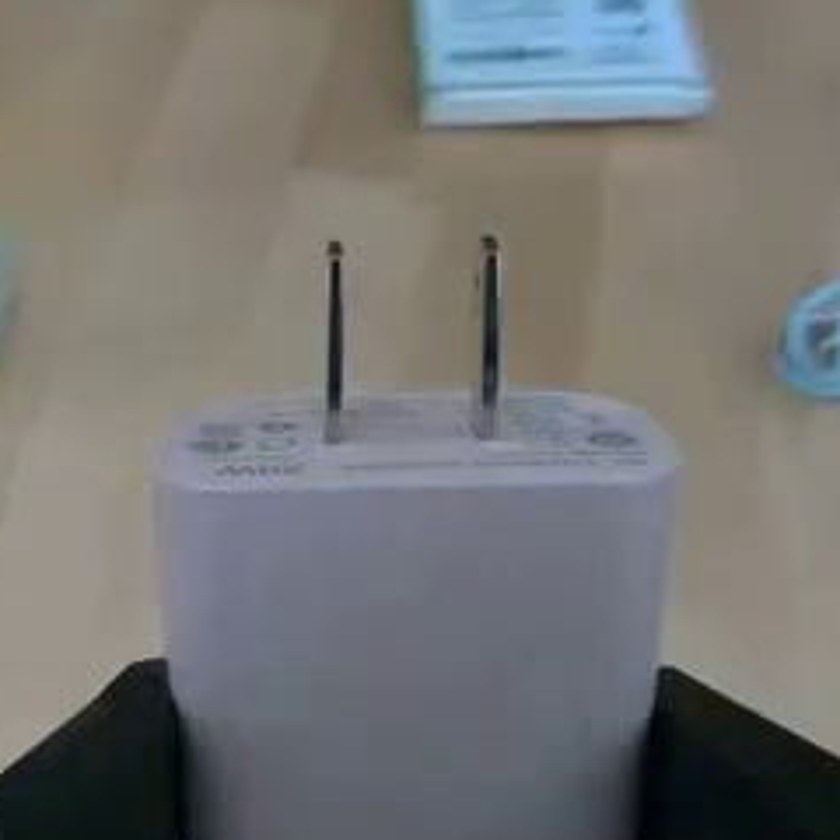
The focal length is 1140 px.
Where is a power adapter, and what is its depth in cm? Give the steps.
Position in the image: (414, 537)
Endpoints: (162, 599), (662, 586)
Apparent span = √((662 - 162)² + (599 - 586)²) = 500 px
Actual span ≈ 3.9 cm
Distance from the camera = focal length · actual span / apparent span = 1140 · 3.9 / 500 = 8.9 cm
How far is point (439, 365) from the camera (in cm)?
31.2
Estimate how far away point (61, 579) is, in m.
0.283
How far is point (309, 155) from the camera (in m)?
0.356
